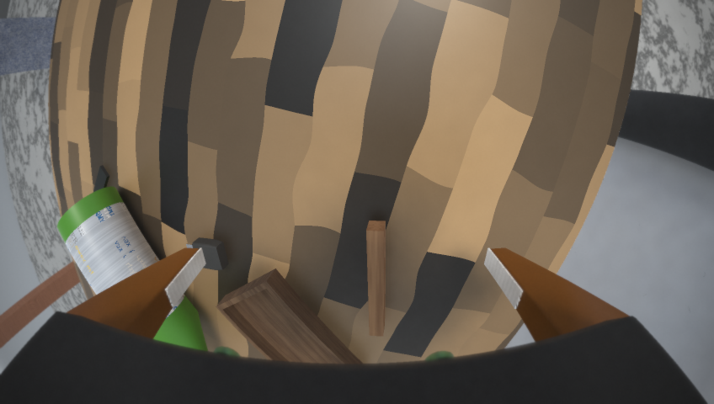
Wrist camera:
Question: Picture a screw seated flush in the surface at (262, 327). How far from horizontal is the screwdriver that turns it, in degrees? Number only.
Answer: 89

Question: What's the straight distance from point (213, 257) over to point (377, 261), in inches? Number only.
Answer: 4.3

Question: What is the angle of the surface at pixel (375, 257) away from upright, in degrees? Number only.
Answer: 90

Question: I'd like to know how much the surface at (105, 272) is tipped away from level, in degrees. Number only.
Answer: 42

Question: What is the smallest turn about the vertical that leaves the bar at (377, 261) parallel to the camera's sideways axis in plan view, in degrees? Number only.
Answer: 88

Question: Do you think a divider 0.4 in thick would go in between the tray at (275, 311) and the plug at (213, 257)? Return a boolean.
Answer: true

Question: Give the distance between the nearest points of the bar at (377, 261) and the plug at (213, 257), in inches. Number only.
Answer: 3.9

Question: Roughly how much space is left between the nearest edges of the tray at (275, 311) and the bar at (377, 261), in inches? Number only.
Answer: 1.2

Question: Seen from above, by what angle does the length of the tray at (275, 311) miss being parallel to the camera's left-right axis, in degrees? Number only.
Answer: 56

